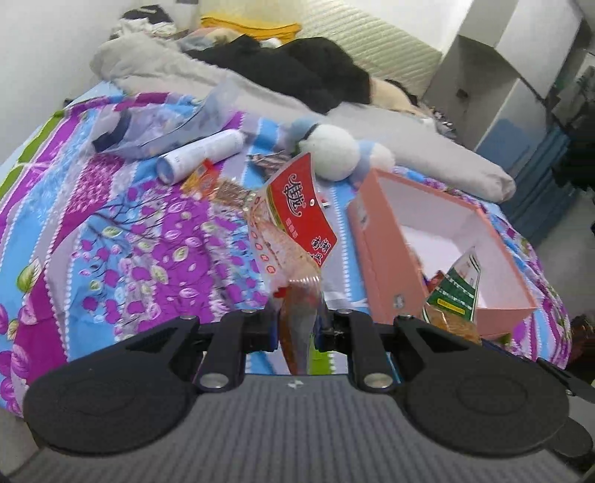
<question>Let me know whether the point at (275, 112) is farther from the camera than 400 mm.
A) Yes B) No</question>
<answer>A) Yes</answer>
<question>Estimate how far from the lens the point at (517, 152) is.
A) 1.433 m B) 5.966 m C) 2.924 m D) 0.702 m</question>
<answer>A) 1.433 m</answer>
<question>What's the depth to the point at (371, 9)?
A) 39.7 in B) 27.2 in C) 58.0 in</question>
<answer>C) 58.0 in</answer>
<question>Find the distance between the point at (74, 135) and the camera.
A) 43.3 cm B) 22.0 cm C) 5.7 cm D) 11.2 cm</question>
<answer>A) 43.3 cm</answer>
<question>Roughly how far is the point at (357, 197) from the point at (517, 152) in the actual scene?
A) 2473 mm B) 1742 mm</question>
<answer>B) 1742 mm</answer>
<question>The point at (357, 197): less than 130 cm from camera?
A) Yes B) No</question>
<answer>A) Yes</answer>
